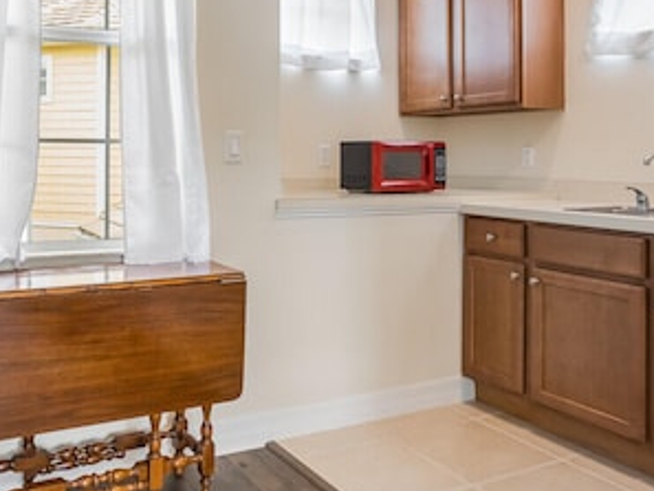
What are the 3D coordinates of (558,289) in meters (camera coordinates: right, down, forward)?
(0.90, 0.16, 2.91)

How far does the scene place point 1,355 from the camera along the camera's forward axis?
1.89 m

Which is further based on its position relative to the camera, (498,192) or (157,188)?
(498,192)

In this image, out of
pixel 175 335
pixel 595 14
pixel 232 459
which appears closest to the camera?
pixel 175 335

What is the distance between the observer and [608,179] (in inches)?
134

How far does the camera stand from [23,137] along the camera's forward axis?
7.19ft

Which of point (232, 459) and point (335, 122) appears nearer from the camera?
point (232, 459)

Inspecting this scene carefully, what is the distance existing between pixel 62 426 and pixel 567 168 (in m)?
2.69

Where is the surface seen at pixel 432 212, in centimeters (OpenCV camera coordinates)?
(47, -17, 325)

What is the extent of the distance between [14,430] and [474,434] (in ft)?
6.17

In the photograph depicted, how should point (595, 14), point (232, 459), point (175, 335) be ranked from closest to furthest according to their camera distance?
1. point (175, 335)
2. point (232, 459)
3. point (595, 14)

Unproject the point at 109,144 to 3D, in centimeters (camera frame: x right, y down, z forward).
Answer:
(-84, -39, 253)

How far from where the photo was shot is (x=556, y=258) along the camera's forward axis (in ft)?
9.52

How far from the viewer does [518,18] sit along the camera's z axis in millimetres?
3343

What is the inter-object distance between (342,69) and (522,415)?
77.6 inches

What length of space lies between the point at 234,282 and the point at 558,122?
2.12 m

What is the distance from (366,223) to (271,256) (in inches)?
18.9

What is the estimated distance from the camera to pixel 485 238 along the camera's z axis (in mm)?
3207

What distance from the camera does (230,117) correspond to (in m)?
2.65

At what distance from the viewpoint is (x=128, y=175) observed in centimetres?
242

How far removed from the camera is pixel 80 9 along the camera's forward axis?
2.37m

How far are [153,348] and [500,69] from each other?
7.46 ft

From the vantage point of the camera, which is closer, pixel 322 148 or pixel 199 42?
pixel 199 42
